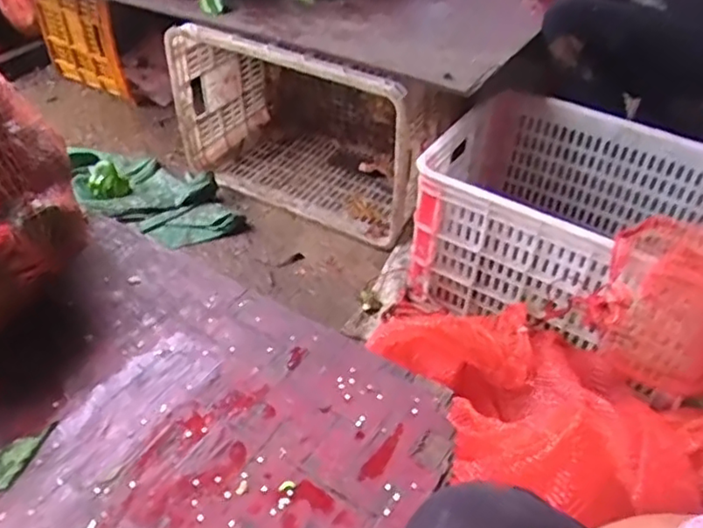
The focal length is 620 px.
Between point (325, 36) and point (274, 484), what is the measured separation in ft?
2.848

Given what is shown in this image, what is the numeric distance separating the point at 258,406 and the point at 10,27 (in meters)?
1.617

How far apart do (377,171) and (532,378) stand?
614mm

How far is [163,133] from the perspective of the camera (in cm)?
150.4

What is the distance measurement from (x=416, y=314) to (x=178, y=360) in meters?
0.481

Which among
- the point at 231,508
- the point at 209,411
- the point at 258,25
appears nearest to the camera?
the point at 231,508

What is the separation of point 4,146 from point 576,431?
0.598 meters

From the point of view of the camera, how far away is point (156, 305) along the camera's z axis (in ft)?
2.143

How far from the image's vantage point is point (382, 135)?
1.406 meters

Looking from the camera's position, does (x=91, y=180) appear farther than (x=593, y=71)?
Yes

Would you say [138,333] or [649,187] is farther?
[649,187]

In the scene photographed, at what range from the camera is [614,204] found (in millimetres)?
1213

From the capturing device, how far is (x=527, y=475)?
570 millimetres

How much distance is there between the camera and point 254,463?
0.522 meters

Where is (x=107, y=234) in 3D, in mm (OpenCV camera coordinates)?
(-290, -35, 744)

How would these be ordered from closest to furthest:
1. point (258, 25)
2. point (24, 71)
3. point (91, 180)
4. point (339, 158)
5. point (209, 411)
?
point (209, 411) → point (258, 25) → point (91, 180) → point (339, 158) → point (24, 71)

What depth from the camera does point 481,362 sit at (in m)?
0.872

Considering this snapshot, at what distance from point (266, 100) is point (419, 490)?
3.922 feet

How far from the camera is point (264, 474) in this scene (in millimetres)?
515

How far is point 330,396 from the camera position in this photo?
0.574 m

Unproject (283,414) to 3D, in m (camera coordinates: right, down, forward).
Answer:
(-0.061, 0.135, 0.559)

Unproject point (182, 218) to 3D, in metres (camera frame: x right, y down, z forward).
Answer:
(-0.345, -0.092, 1.273)

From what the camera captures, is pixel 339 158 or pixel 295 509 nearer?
pixel 295 509
